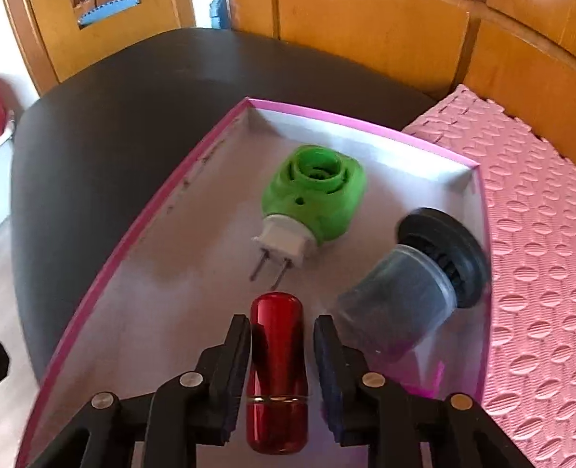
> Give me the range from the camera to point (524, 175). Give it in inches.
The camera is 8.8 inches from point (524, 175).
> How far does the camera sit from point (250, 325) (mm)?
It's about 117 millimeters away.
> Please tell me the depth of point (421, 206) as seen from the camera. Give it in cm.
Around 19.0 centimeters.
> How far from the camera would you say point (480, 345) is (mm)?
Maybe 112 millimeters.
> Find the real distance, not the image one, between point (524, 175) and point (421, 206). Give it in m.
I get 0.155 meters.
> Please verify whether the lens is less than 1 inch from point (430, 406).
no
